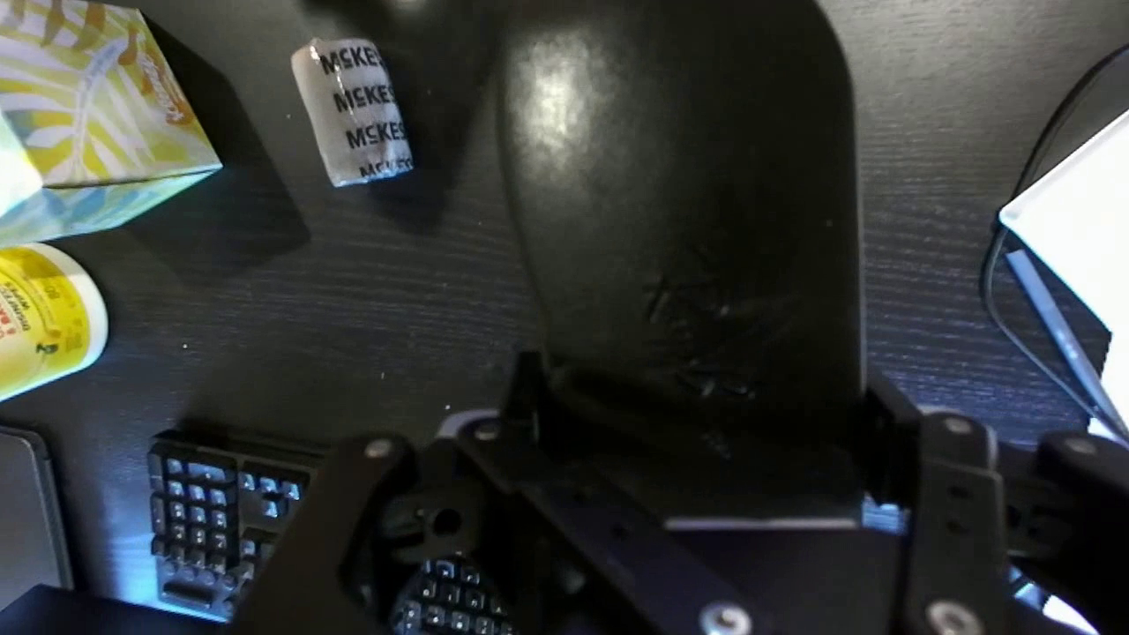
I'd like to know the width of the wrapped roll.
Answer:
5.0 cm
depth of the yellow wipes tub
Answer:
45.6 cm
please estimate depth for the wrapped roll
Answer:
36.5 cm
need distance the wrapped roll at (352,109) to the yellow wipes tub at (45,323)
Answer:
29.0 cm
